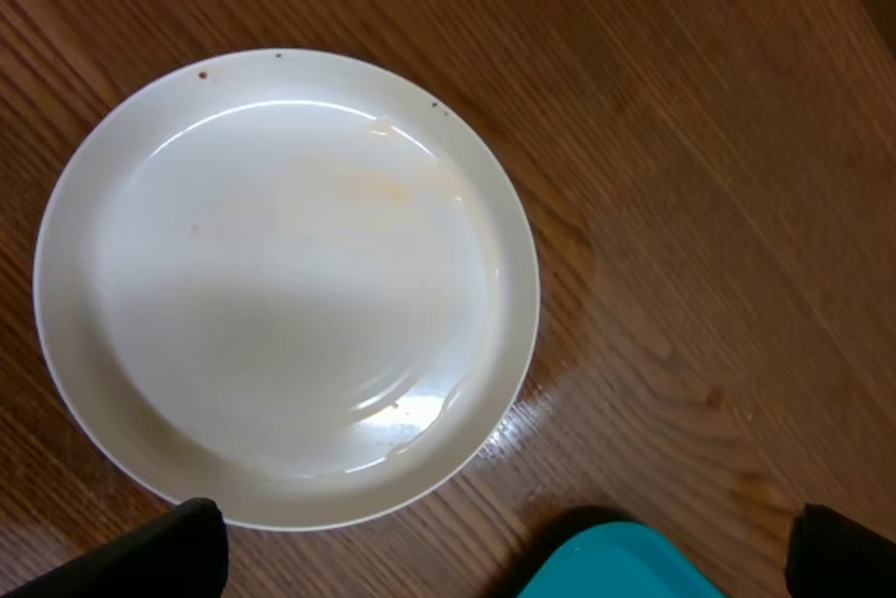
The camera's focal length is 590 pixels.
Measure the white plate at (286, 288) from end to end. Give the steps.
Actual size ≈ 18.7 cm
Edges: (35, 290), (537, 290)
Size in the image = 537 − 35 = 502 px
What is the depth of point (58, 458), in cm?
22.1
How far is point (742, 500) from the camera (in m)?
0.334
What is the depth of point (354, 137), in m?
0.247
